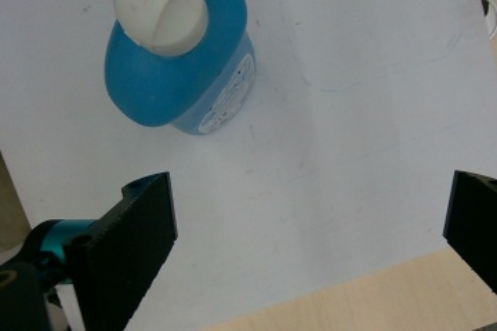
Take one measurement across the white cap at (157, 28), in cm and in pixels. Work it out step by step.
True span ~ 2.9 cm
Edge pixels: (123, 28), (205, 28)
Span in the image = 205 - 123 = 82 px
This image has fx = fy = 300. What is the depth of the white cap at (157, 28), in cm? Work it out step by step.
Depth = focal length * true span / span in the image = 300 * 2.9 / 82 = 10.6 cm
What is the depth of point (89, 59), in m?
0.288
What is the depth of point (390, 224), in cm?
31.8
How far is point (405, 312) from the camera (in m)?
0.330
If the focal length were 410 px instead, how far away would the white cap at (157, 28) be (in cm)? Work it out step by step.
Depth = focal length * true span / span in the image = 410 * 2.9 / 82 = 14.5 cm
